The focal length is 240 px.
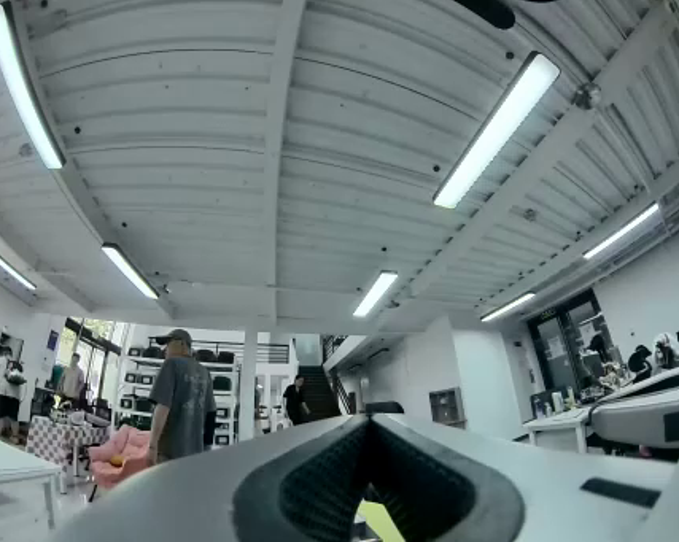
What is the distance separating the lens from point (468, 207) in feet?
7.24

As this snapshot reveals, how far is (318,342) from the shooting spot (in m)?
5.63

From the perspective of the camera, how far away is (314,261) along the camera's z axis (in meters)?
2.99

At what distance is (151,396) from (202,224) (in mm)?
1708

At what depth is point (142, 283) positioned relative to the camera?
249.0 centimetres

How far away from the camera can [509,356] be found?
415.3cm

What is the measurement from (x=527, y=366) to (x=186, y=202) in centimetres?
654.5

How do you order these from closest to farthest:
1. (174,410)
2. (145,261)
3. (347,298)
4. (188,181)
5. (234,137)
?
(174,410) < (234,137) < (188,181) < (145,261) < (347,298)

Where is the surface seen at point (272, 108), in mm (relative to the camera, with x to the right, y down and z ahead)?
(-408, -965, 1301)

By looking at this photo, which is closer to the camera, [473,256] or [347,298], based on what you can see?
[473,256]

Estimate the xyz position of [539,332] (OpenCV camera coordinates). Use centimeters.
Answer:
(462.8, 134.9, 432.9)

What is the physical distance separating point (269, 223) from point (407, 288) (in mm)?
2363

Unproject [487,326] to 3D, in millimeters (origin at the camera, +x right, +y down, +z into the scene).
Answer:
(3118, 1135, 4406)

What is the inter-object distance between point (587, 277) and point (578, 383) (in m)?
2.29

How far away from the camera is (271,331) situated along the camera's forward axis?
167.99 inches

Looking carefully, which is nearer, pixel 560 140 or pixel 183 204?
pixel 560 140

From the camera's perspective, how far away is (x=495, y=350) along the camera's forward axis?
414.6 centimetres

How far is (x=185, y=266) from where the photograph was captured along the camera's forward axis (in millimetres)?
2936

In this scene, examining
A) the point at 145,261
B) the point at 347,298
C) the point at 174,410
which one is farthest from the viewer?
the point at 347,298

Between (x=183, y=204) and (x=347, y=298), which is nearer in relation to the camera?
(x=183, y=204)

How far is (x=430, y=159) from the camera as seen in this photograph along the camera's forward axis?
1.80 metres

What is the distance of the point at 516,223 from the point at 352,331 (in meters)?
3.46

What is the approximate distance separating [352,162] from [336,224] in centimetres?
73.0
